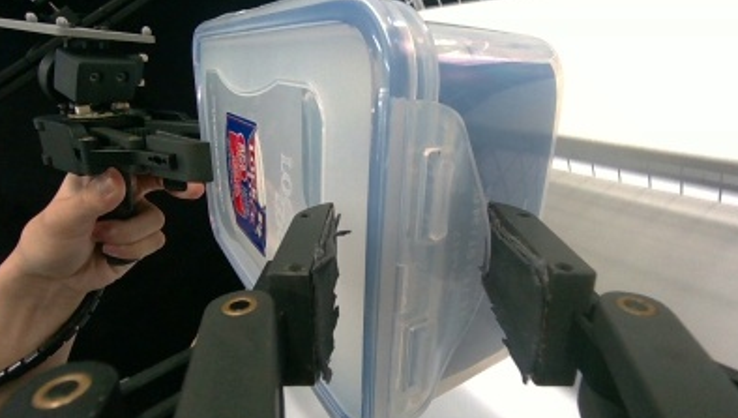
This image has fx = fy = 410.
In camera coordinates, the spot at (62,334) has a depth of 313 mm.
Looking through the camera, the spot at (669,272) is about 300 mm away.
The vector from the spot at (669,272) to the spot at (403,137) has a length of 316 mm.
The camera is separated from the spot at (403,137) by 81 mm.
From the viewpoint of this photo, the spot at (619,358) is 58 mm away.
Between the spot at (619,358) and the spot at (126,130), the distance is 299 mm.
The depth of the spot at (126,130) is 271 mm.
